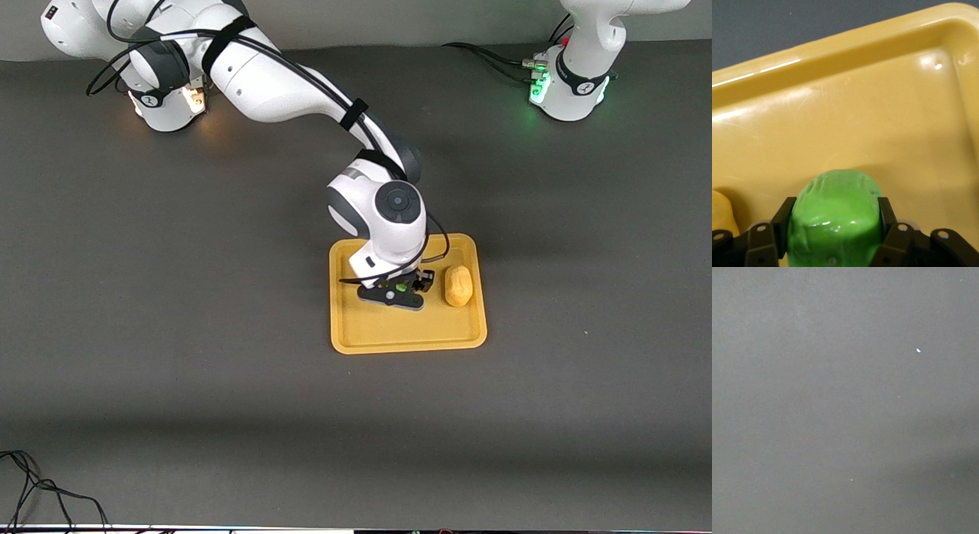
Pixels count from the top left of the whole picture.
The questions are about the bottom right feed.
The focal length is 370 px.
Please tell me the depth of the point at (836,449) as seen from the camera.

0.587 m.

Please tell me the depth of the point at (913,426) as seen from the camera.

0.567 m.

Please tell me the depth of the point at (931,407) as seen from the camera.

0.560 m.

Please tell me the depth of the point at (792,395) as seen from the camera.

0.581 m.

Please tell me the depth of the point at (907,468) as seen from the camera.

0.580 m.

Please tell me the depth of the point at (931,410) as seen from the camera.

0.560 m.

